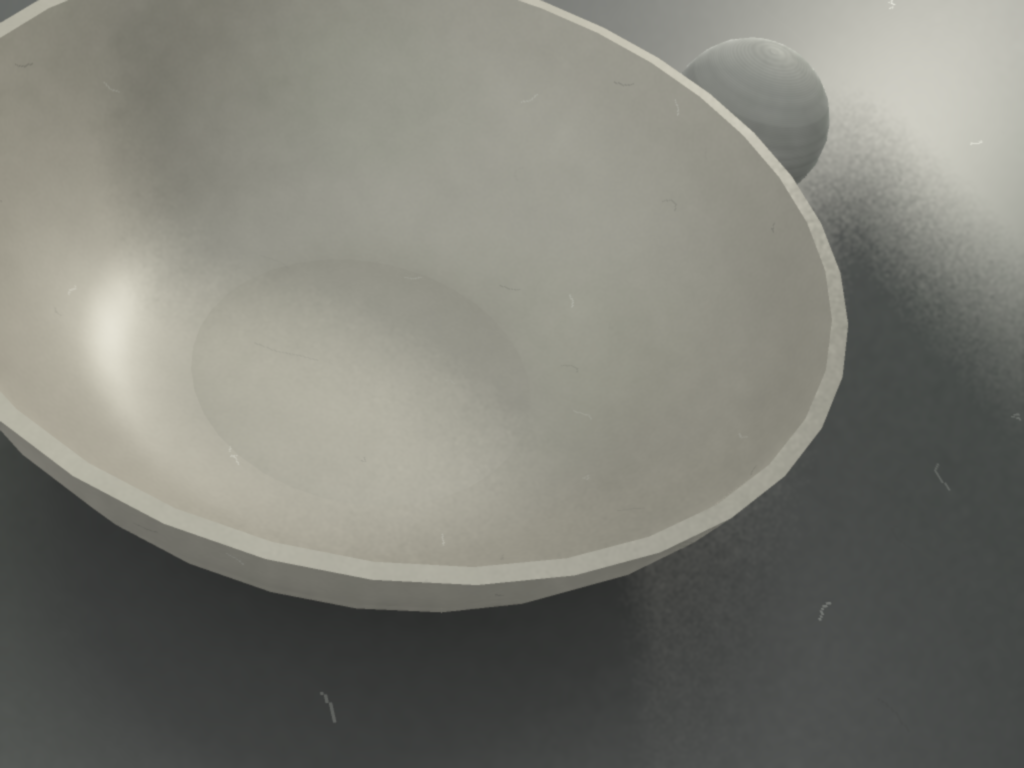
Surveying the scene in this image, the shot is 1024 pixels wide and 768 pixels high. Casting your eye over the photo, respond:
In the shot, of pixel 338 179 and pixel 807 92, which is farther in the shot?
pixel 807 92

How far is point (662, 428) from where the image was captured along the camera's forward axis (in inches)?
10.36

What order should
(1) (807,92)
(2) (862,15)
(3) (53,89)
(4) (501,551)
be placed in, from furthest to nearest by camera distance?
1. (2) (862,15)
2. (1) (807,92)
3. (3) (53,89)
4. (4) (501,551)

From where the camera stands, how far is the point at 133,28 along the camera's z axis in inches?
10.87

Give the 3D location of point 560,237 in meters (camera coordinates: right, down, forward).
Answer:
(0.011, -0.032, 0.301)

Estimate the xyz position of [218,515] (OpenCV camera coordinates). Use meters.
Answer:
(-0.050, 0.022, 0.235)

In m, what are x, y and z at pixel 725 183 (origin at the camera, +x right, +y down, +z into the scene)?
(0.044, -0.041, 0.284)

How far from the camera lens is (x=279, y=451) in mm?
254

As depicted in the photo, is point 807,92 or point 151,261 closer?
point 151,261

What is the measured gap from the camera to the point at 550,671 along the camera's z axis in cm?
23.8

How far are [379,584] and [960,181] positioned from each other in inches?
9.96

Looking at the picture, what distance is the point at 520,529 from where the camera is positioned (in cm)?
24.9

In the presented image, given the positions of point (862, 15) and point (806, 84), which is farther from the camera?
point (862, 15)

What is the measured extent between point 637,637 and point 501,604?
0.160ft

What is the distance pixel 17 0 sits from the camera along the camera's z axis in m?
0.34

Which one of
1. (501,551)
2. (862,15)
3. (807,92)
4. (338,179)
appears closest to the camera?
(501,551)

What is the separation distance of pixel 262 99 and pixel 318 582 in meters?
0.14

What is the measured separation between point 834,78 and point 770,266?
155 millimetres

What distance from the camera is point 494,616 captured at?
0.24 m

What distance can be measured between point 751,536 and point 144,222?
0.14 meters

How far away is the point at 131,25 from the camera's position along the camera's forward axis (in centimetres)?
27.6

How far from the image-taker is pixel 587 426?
273mm

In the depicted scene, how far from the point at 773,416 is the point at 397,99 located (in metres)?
0.12
